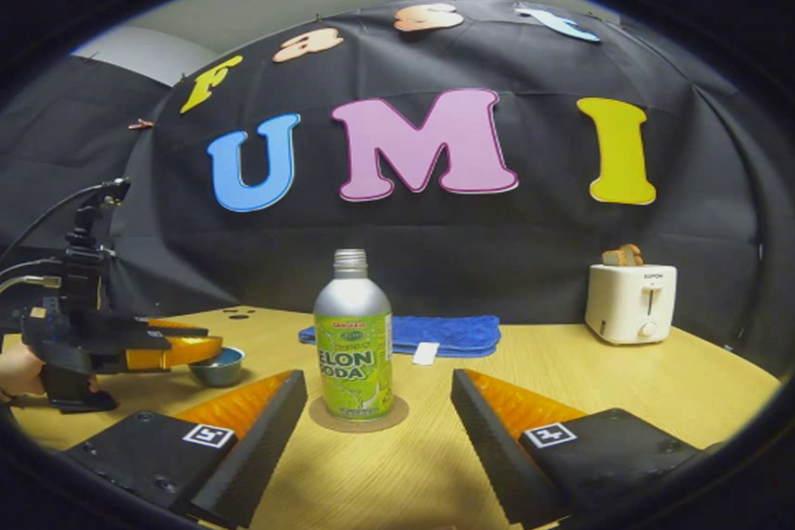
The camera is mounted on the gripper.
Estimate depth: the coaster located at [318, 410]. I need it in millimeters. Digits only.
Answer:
252
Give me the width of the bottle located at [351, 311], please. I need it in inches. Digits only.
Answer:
2.5
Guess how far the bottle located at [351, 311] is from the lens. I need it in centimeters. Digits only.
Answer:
21.5
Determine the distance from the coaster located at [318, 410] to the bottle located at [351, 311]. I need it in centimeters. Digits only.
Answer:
13.4
